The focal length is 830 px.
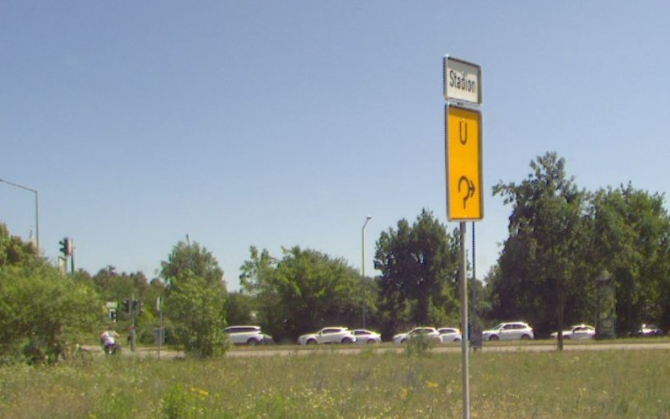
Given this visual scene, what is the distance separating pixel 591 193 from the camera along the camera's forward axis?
4509cm

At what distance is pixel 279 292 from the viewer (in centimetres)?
7122

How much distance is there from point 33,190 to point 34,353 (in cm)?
2828

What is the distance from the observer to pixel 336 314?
74.2 meters

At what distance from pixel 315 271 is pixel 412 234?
28.4ft

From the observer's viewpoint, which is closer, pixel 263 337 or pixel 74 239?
pixel 74 239

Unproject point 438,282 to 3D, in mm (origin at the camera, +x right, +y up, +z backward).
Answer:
(8968, -6000, -70985)

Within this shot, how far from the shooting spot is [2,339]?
26.9 metres

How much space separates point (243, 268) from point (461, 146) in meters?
65.3

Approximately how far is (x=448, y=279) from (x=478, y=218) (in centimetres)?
6451

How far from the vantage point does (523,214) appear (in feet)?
149

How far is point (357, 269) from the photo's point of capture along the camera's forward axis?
3020 inches

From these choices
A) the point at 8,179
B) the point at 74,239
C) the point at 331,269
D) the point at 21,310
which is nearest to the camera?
the point at 21,310

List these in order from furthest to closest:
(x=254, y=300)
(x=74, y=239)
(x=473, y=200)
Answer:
(x=254, y=300)
(x=74, y=239)
(x=473, y=200)

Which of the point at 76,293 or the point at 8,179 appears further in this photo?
the point at 8,179

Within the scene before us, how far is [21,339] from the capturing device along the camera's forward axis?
86.3ft

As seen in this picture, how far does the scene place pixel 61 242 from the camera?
4543cm

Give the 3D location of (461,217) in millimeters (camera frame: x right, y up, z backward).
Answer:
(1064, -63, -6923)

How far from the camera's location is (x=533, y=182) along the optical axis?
45728 millimetres

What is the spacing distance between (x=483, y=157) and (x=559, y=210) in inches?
1500

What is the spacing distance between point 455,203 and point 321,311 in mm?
68979

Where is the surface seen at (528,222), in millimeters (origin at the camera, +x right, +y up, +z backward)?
(10819, -627, -45761)

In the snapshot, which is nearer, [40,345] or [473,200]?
[473,200]
